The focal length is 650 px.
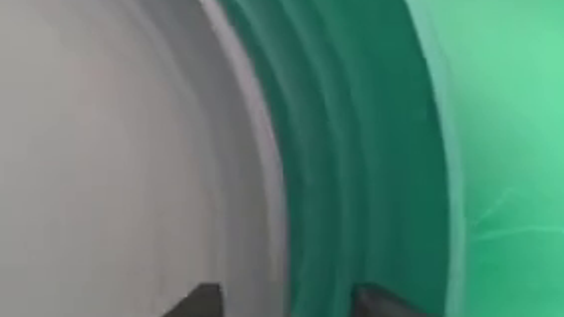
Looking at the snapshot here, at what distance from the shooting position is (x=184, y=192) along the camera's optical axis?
14.3 cm

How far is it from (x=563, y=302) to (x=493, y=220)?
2.5 centimetres

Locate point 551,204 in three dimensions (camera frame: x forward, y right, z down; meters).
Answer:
(0.155, 0.062, 0.011)

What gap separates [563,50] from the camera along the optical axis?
6.08 inches

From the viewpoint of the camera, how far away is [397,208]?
133mm

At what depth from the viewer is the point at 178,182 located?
14.3 centimetres

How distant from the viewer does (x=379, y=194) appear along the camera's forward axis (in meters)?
0.135

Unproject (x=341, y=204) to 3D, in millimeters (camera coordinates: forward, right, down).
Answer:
(138, 12, 10)

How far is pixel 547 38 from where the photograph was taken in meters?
0.155

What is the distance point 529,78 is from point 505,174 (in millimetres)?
23

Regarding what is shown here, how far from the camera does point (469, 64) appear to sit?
0.156 meters

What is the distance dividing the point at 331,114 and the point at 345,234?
25mm

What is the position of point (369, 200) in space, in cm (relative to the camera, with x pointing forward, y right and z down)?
(13.6, 1.8, 0.9)

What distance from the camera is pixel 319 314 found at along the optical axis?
0.139 m

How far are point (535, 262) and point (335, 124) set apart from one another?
6.0 centimetres

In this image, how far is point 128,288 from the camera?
0.143 meters

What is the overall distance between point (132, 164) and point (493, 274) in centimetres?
8.8
